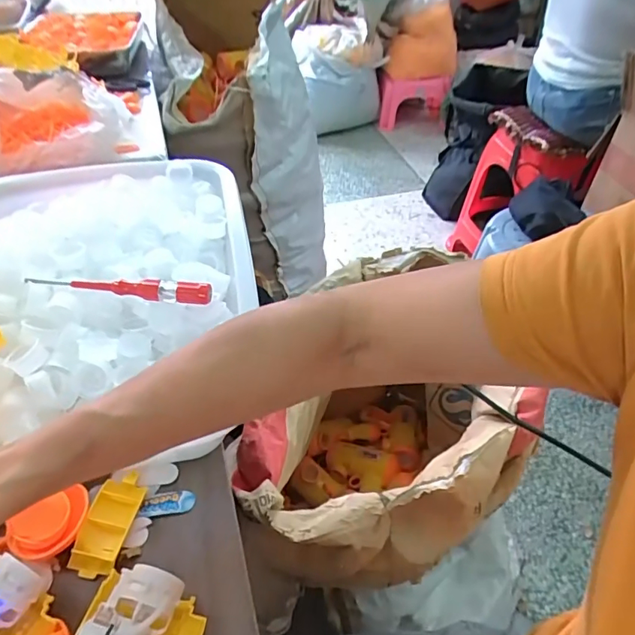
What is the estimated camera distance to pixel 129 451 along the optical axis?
266 millimetres

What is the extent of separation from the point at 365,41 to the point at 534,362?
8.526 ft

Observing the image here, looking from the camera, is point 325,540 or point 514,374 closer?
point 514,374

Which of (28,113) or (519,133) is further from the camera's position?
(519,133)

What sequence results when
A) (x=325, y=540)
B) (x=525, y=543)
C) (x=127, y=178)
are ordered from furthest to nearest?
1. (x=525, y=543)
2. (x=127, y=178)
3. (x=325, y=540)

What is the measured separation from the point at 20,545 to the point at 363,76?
2.63 metres

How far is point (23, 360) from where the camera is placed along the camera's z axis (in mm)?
378

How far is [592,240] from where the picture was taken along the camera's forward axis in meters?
0.22

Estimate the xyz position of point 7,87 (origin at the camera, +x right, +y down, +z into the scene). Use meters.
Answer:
(-0.451, -0.335, 0.713)

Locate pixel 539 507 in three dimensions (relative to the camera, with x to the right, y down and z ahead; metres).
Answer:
(0.515, 0.440, 1.137)

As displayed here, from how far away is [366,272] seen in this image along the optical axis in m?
0.72

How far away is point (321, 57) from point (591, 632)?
8.863 feet

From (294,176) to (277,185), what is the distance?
0.257 ft

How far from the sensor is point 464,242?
1879mm

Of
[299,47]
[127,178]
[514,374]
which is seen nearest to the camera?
[514,374]

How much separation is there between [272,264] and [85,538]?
1011 mm

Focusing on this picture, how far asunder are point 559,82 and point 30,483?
4.973 feet

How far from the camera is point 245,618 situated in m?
0.32

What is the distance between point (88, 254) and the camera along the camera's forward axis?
441mm

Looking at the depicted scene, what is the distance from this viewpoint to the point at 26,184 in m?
0.54

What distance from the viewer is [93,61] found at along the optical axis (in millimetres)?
1007

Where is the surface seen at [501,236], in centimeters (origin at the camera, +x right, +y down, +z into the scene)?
(44.2, -19.6, 117.8)

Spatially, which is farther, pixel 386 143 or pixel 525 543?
pixel 386 143
